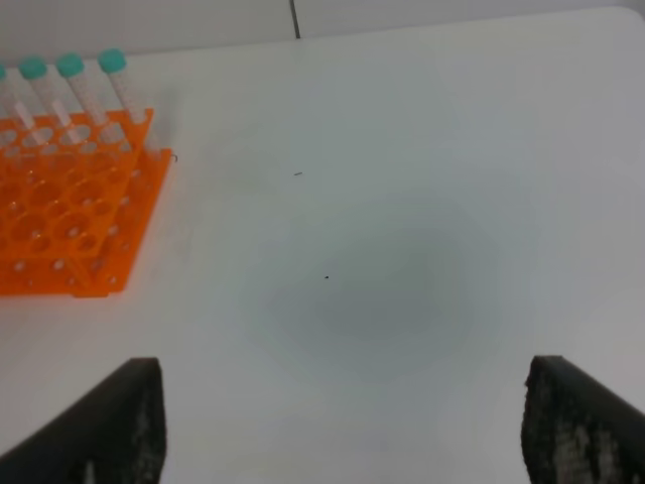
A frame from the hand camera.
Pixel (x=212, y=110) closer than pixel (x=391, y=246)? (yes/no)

No

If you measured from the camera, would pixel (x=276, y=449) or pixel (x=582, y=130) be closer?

Pixel (x=276, y=449)

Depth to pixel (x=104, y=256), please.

~479 millimeters

